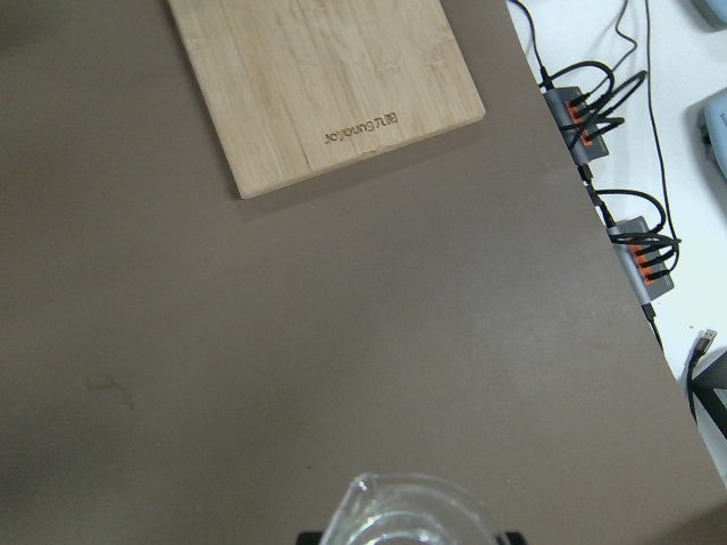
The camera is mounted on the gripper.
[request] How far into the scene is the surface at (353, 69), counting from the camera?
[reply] That's 47.8 cm.
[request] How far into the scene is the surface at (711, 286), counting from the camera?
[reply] That's 63.0 cm.
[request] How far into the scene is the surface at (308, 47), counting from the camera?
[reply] That's 47.5 cm.
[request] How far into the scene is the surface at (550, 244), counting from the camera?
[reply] That's 49.9 cm.
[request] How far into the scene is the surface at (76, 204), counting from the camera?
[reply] That's 44.4 cm.
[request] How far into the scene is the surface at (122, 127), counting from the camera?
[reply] That's 45.8 cm.
